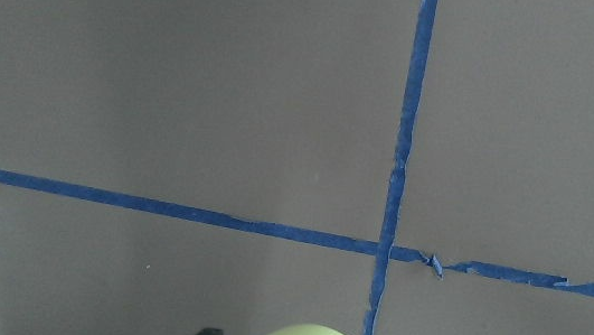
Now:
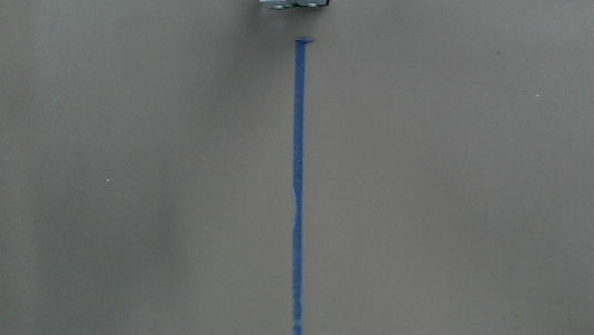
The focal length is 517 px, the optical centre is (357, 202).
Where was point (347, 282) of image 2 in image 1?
[491, 111]
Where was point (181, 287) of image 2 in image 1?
[212, 88]
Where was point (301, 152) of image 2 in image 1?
out of view
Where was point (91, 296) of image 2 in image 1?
[51, 86]
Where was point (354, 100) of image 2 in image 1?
out of view
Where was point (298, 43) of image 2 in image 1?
out of view
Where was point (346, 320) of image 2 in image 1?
[477, 170]
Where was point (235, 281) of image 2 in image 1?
[306, 89]
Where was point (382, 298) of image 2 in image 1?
[541, 142]
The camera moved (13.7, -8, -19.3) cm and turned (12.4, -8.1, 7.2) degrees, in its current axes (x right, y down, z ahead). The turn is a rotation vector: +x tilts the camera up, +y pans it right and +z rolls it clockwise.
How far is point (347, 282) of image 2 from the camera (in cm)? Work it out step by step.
Match in image 1: (491, 111)
Lens distortion: small
Without the rotation = (491, 111) rotated by (-12.4, 8.1, -7.2) degrees = (563, 201)
Shift in x = 563 − 347 = 216 px
Pixels from centre = 563 − 357 = 206 px
Depth = (focal length × move right − pixels from centre × move ahead) ÷ shift = (517 × 13.7 − 206 × (-19.3)) ÷ 216 = (7082.9 − (-3975.8)) ÷ 216 = 11058.7 ÷ 216 = 51.2 cm
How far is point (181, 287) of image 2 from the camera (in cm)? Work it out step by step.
Match in image 1: (212, 88)
Lens distortion: small
Without the rotation = (212, 88) rotated by (-12.4, 8.1, -7.2) degrees = (285, 217)
Shift in x = 285 − 181 = 104 px
Pixels from centre = 285 − 357 = -72 px
Depth = (focal length × move right − pixels from centre × move ahead) ÷ shift = (517 × 13.7 − (-72) × (-19.3)) ÷ 104 = (7082.9 − 1389.6) ÷ 104 = 5693.3 ÷ 104 = 54.7 cm
